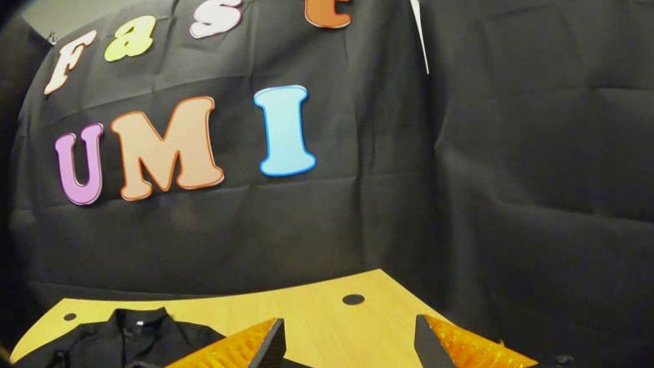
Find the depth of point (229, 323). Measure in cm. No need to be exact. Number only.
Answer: 50
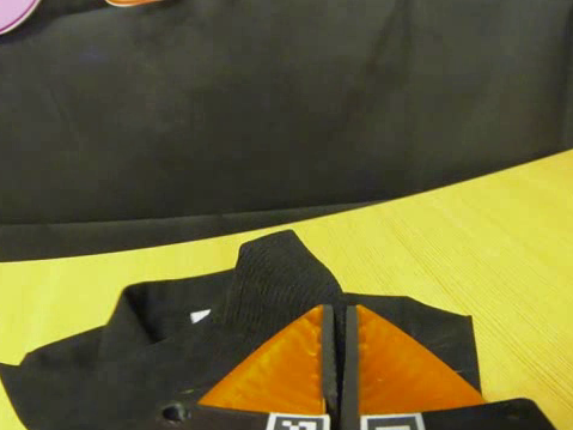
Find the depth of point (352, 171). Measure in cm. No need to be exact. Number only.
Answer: 55
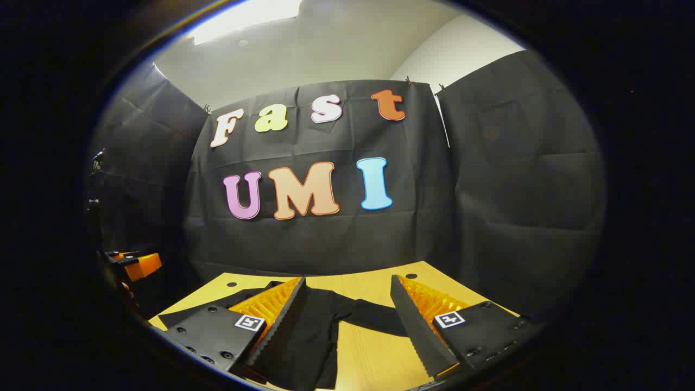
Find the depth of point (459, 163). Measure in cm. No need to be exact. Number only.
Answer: 86
